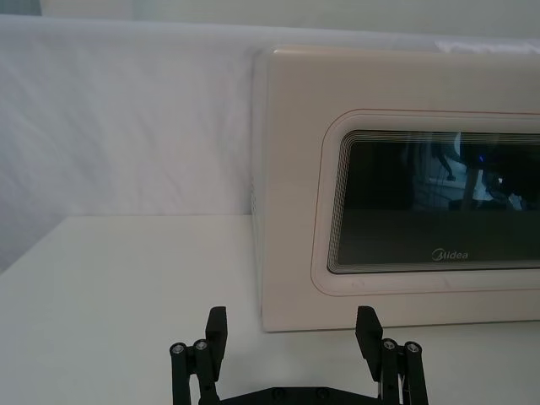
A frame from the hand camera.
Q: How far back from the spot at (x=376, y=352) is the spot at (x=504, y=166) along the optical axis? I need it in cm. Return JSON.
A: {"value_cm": 11.1}
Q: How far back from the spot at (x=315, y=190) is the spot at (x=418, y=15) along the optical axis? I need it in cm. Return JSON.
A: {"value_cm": 34.2}
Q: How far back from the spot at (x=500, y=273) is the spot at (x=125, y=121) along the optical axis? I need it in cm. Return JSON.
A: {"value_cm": 18.5}
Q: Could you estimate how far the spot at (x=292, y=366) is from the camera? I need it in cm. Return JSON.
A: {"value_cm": 27.3}
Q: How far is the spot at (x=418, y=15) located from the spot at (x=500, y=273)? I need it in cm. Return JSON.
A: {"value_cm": 49.2}
